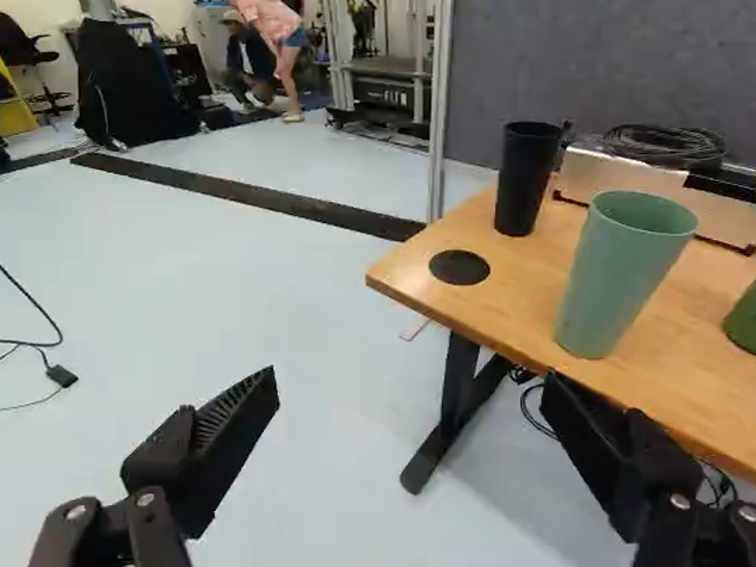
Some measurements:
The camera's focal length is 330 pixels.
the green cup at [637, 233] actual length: 177mm
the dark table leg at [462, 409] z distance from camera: 987mm
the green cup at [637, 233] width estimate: 77mm
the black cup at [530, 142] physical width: 73mm
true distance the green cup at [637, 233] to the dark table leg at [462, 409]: 810mm
